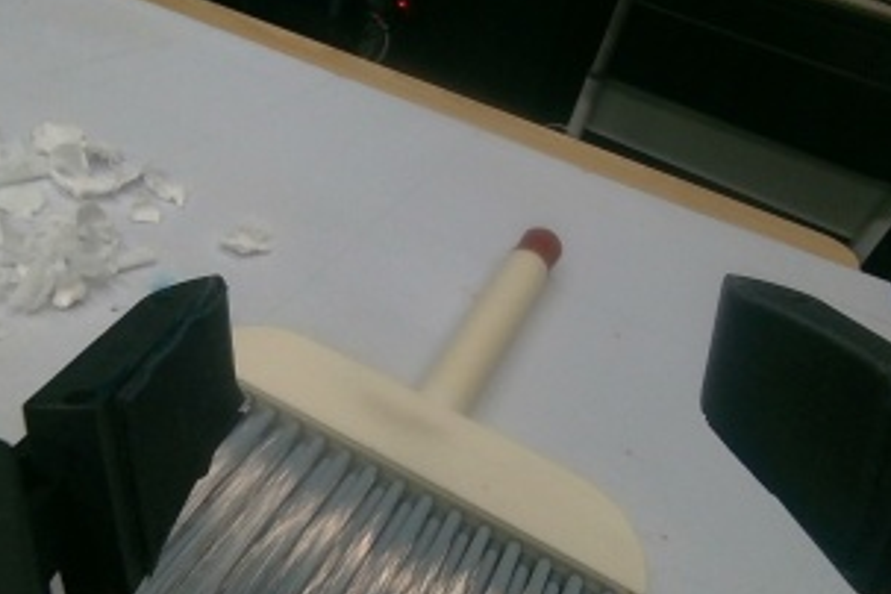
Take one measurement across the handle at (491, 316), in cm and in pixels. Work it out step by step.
Actual span: about 2.1 cm
Endpoints: (475, 306), (515, 331)
Span in pixels = sqrt((515 - 475)^2 + (331 - 306)^2) = 47 px
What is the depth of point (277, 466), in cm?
20.6
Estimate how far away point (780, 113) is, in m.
1.49
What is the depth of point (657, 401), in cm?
27.5
